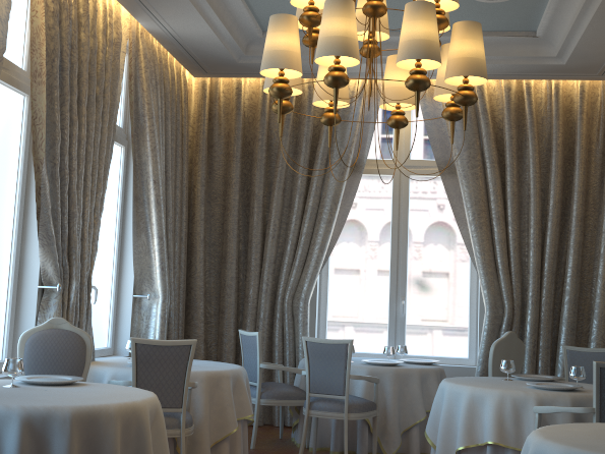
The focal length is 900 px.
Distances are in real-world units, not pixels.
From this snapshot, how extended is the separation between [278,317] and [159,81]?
3.01 m

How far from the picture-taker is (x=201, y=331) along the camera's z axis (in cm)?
1052

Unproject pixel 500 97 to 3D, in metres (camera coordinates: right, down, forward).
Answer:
(2.33, -1.52, 10.57)

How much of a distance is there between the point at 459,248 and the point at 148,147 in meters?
9.20

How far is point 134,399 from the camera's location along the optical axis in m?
5.08

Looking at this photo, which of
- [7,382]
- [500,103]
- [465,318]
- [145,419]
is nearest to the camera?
[145,419]

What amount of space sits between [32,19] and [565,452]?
4941 millimetres

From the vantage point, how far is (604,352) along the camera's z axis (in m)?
8.72

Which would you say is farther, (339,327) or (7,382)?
(339,327)

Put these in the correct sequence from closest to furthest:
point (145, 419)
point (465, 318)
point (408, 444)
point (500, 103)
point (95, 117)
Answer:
point (145, 419) < point (95, 117) < point (408, 444) < point (500, 103) < point (465, 318)

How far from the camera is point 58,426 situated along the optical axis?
4.60 m

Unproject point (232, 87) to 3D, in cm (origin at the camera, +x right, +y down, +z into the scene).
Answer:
(-85, -170, 1089)

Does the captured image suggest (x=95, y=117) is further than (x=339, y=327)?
No

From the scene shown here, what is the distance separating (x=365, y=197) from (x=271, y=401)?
9026 mm

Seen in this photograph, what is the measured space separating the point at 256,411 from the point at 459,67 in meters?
4.62

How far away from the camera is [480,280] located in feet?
33.1

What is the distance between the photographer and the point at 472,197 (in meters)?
10.2

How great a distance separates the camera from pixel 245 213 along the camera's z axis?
10.9 meters

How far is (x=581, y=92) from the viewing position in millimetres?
10285

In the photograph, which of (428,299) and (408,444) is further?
(428,299)

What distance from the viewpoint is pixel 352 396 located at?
8.24m

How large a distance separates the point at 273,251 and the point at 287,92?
5250mm

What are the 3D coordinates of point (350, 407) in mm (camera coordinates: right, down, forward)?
(418, 1580, 8015)
